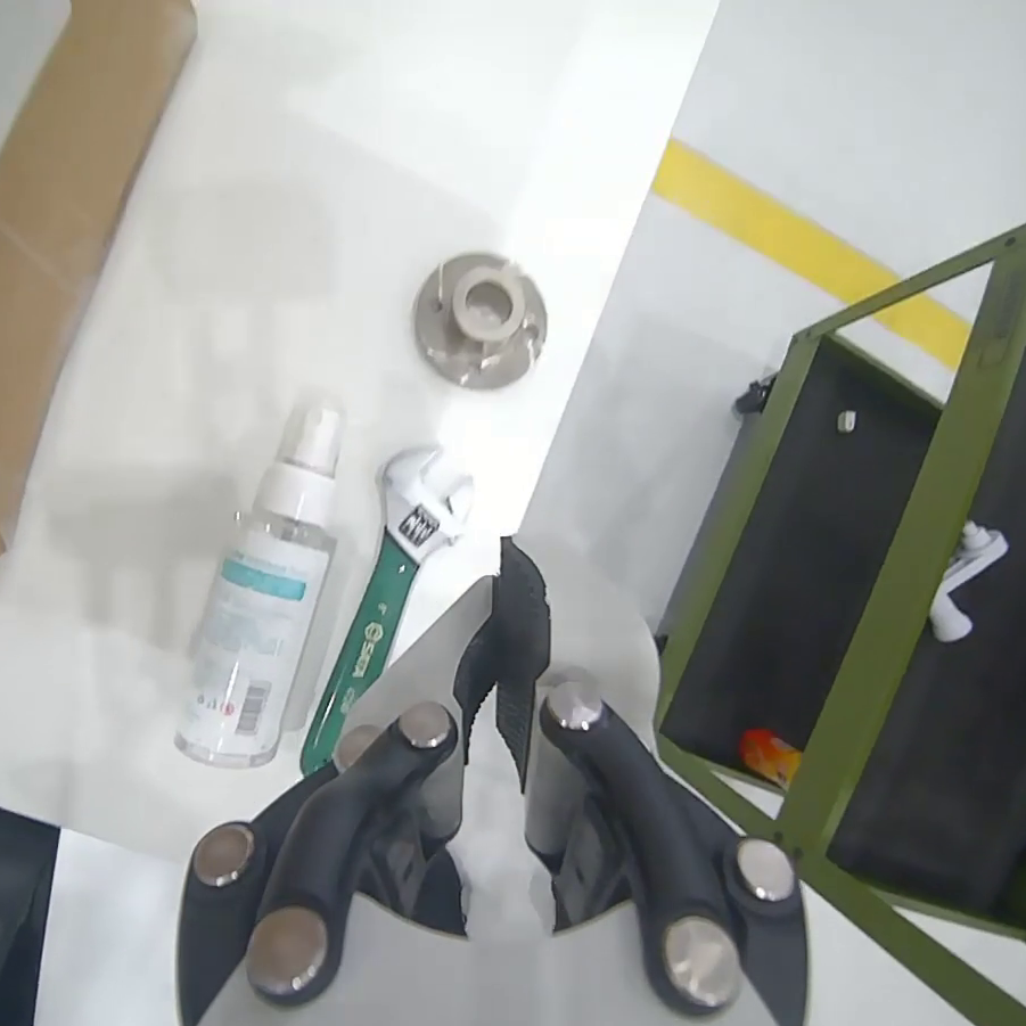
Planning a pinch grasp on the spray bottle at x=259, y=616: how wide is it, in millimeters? Just about 37 mm.
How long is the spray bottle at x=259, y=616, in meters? About 0.141 m.
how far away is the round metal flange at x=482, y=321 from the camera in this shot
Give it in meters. Roughly 0.218 m from the viewpoint.
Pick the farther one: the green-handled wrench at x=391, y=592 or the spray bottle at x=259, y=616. The green-handled wrench.
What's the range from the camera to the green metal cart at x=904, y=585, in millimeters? It's 482 mm away.
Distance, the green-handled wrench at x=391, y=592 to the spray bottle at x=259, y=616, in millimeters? Around 54 mm.
